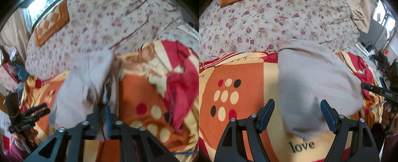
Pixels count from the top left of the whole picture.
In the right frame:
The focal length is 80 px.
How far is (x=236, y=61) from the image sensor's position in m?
0.251

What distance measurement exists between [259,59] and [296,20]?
10.36 inches

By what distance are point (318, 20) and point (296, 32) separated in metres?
0.181

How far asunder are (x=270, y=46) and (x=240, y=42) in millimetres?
150

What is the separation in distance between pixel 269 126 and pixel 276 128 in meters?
0.015

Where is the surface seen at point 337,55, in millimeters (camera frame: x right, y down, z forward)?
(244, -156, 421)

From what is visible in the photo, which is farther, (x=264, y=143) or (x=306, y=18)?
(x=306, y=18)

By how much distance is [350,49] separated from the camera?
1.478ft

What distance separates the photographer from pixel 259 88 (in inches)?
7.70

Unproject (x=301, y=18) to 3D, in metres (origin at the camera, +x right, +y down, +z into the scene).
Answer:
(0.017, -0.322, 0.308)

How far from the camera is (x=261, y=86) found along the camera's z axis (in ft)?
0.661

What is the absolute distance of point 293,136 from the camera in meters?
0.137

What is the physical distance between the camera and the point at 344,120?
0.064 m

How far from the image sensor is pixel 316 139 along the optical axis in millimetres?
143

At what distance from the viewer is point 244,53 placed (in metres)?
0.270

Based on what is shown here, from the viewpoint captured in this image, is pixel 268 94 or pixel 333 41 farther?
pixel 333 41

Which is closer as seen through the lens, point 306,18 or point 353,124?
point 353,124
